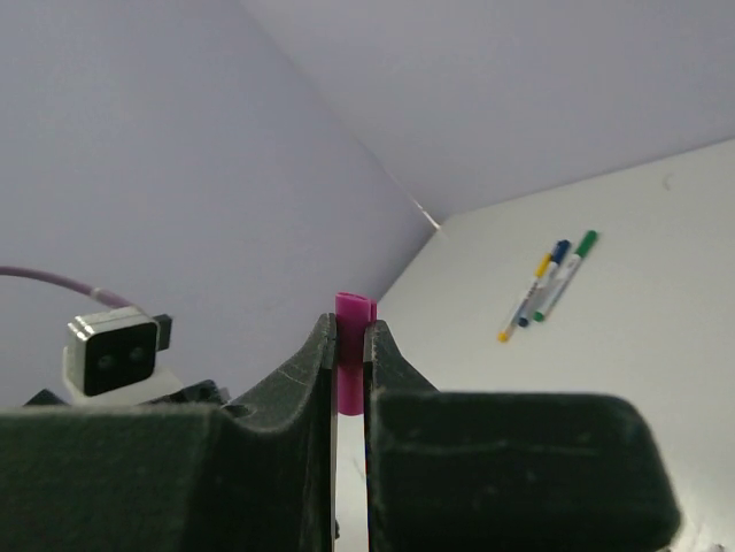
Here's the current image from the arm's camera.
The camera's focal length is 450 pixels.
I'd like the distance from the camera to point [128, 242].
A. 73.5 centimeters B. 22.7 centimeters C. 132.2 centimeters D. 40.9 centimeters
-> A
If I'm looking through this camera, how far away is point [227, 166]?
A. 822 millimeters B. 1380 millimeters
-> A
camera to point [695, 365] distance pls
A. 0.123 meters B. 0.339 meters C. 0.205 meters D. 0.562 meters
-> B
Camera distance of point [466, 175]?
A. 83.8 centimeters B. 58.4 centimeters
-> A
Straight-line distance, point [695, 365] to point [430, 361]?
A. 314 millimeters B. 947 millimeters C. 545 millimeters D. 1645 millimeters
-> A
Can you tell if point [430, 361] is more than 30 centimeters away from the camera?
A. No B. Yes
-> B
